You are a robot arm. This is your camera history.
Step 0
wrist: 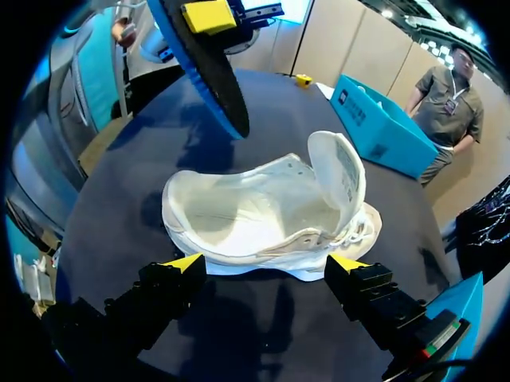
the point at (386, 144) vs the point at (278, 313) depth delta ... 6.5 in
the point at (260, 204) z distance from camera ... 7.3 in
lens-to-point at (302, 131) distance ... 15.5 in
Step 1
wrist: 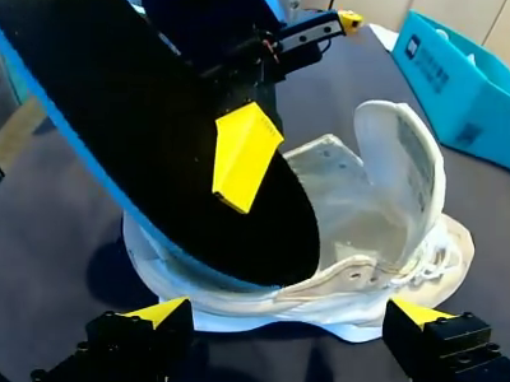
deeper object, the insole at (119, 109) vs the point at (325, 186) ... The point at (325, 186)
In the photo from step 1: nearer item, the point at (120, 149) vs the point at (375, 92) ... The point at (120, 149)
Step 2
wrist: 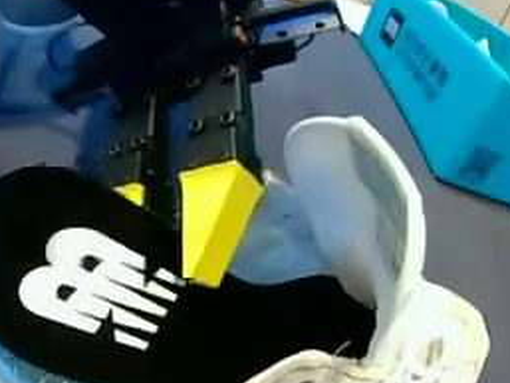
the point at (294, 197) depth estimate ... 6.4 in
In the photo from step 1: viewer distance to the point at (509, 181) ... 13.2 in
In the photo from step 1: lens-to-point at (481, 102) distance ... 10.8 in
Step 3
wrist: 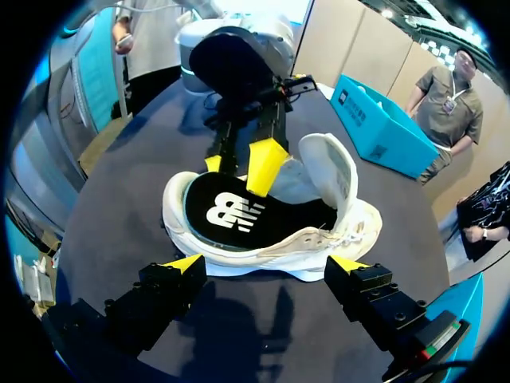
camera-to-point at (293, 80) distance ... 4.8 in
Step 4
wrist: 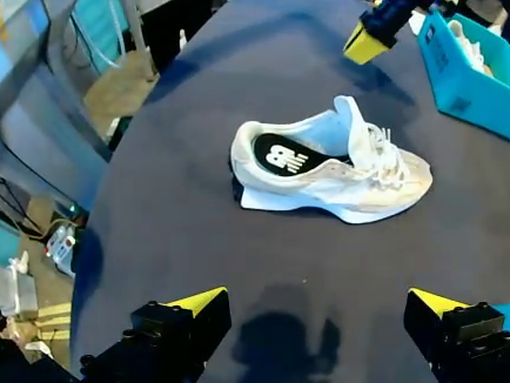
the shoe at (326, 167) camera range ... 9.9 in
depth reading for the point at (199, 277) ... 12.9 in
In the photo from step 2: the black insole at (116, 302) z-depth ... 4.3 in
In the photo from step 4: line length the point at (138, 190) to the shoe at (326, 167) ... 12.5 in
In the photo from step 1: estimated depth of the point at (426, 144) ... 3.5 in
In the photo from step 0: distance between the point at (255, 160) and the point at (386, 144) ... 13.3 in
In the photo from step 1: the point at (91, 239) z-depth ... 8.7 in
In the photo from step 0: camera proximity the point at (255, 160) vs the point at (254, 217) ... The point at (254, 217)
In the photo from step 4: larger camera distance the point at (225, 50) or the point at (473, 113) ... The point at (225, 50)
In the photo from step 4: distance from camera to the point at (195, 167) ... 15.8 in
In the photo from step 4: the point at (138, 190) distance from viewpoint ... 15.8 in
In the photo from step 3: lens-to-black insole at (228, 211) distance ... 5.1 in
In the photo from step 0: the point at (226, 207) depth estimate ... 7.0 in
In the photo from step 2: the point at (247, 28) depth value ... 6.2 in
